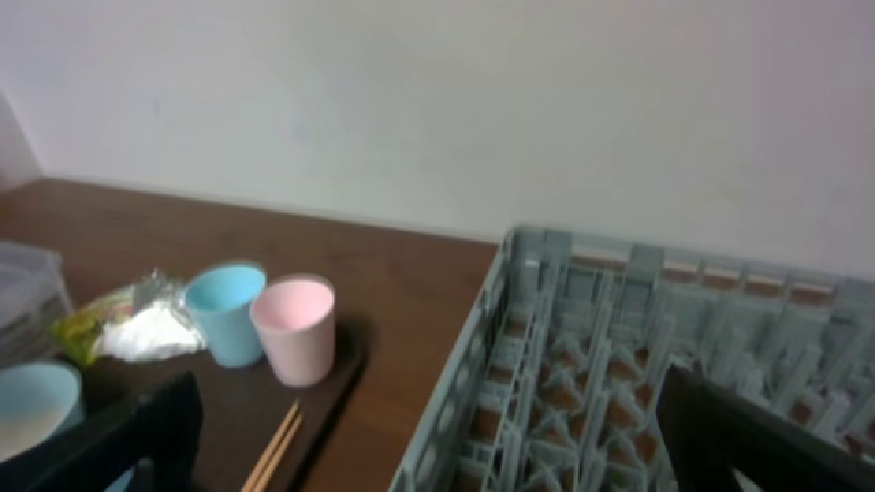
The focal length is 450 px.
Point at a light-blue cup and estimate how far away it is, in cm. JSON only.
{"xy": [223, 289], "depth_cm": 45.6}
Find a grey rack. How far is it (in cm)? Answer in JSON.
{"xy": [599, 309], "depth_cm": 50.3}
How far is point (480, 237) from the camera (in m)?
0.671
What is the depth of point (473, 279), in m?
0.593
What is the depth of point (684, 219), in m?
0.569
